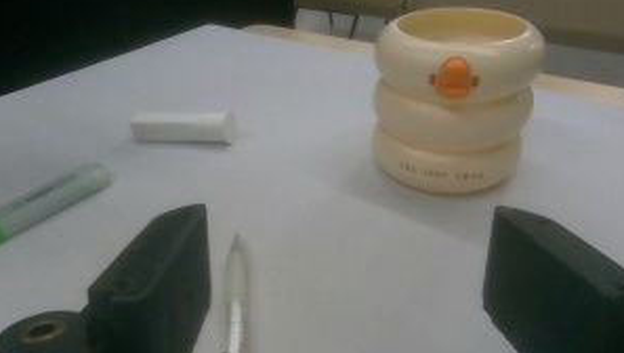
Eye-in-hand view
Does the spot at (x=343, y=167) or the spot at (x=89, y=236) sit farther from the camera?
I'd go with the spot at (x=343, y=167).
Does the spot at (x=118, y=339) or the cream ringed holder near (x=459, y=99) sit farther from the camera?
I'd go with the cream ringed holder near (x=459, y=99).
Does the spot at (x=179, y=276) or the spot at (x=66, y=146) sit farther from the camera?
I'd go with the spot at (x=66, y=146).
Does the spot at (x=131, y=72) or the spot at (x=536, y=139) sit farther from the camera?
I'd go with the spot at (x=131, y=72).
